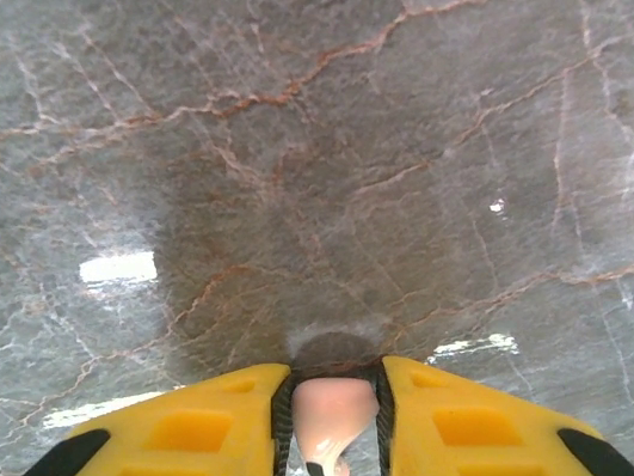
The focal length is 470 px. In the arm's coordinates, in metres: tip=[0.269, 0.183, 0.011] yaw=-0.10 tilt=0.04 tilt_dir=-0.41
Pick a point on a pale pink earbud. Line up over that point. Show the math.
Pale pink earbud: pixel (331, 412)
Spot straight below the gripper: (332, 377)
Gap right in the image: about 0.000 m
Gap up in the image: about 0.000 m
Image right, in the arm's axes = (cos(yaw), sin(yaw)) = (cos(-0.10), sin(-0.10)) = (0.995, -0.100)
Image up, in the arm's axes = (-sin(yaw), cos(yaw)) = (0.100, 0.995)
Move = gap right * image right + gap up * image up = 0.000 * (0.995, -0.100) + 0.000 * (0.100, 0.995) = (0.000, 0.000) m
New position = tip + move = (0.269, 0.183) + (0.000, 0.000) = (0.269, 0.183) m
Distance to move = sqrt(0.000^2 + 0.000^2) = 0.000 m
Lined up already (within 0.02 m)? 0.000 < 0.02, so yes
